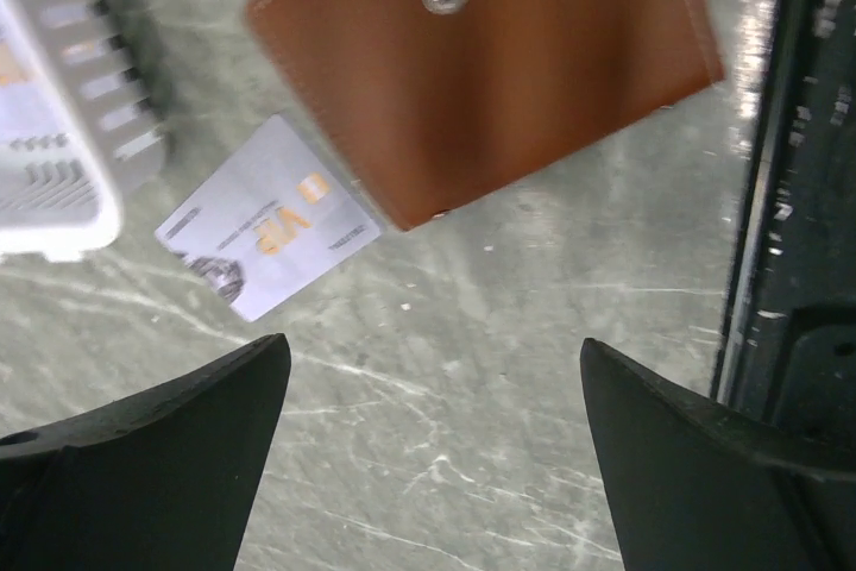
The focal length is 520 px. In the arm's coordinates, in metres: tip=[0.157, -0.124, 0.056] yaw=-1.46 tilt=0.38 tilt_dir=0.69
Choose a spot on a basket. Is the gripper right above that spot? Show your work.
Basket: pixel (37, 193)
Going straight down, the gripper lands at: (466, 265)
Error right in the picture ≈ -0.162 m
Error up in the picture ≈ 0.020 m
Picture right, in the arm's axes = (cos(yaw), sin(yaw)) = (cos(-1.46), sin(-1.46)) = (0.111, -0.994)
Picture up, in the arm's axes = (-sin(yaw), cos(yaw)) = (0.994, 0.111)
Move = error right * picture right + error up * picture up = -0.162 * (0.111, -0.994) + 0.020 * (0.994, 0.111) = (0.002, 0.163) m
New position = tip + move = (0.157, -0.124) + (0.002, 0.163) = (0.159, 0.039) m
Length of the move = sqrt(0.002^2 + 0.163^2) = 0.163 m
Lined up (within 0.02 m)? 0.163 >= 0.02, so no
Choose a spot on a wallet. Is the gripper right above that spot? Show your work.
Wallet: pixel (453, 98)
Going straight down, the gripper lands at: (466, 265)
Error right in the picture ≈ -0.001 m
Error up in the picture ≈ 0.063 m
Picture right, in the arm's axes = (cos(yaw), sin(yaw)) = (cos(-1.46), sin(-1.46)) = (0.111, -0.994)
Picture up, in the arm's axes = (-sin(yaw), cos(yaw)) = (0.994, 0.111)
Move = error right * picture right + error up * picture up = -0.001 * (0.111, -0.994) + 0.063 * (0.994, 0.111) = (0.063, 0.008) m
New position = tip + move = (0.157, -0.124) + (0.063, 0.008) = (0.220, -0.116) m
Length of the move = sqrt(0.063^2 + 0.008^2) = 0.064 m
Lined up (within 0.02 m)? 0.064 >= 0.02, so no
